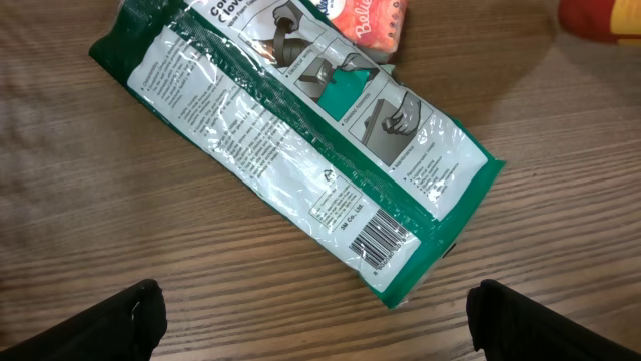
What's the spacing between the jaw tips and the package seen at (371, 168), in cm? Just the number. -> 14.1
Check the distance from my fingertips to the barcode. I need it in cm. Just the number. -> 14.3
